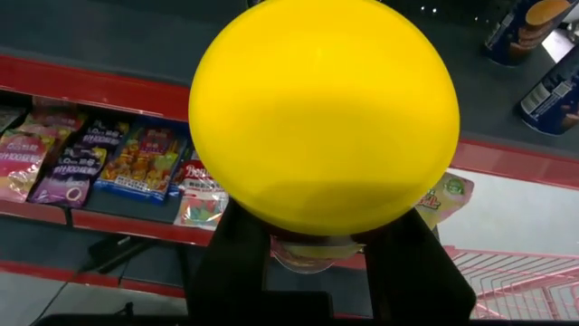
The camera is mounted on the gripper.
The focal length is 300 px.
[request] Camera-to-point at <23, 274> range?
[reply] 1005 millimeters
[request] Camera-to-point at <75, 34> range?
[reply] 378 millimeters
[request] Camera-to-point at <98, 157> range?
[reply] 727 millimeters
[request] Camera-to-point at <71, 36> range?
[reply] 374 millimeters
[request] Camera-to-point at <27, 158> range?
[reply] 689 millimeters
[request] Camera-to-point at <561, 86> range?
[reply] 356 millimeters
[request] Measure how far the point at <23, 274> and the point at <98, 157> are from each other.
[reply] 636 millimeters
